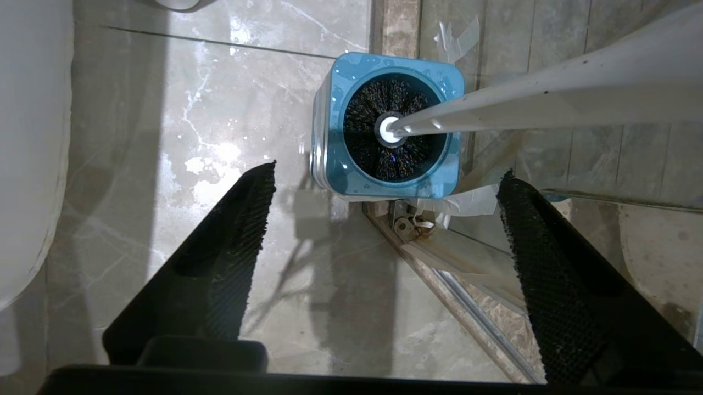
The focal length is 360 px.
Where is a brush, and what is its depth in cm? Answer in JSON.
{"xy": [394, 158], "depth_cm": 26.8}
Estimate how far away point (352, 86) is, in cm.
25.0
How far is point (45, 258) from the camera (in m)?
0.37
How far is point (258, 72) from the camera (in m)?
0.40
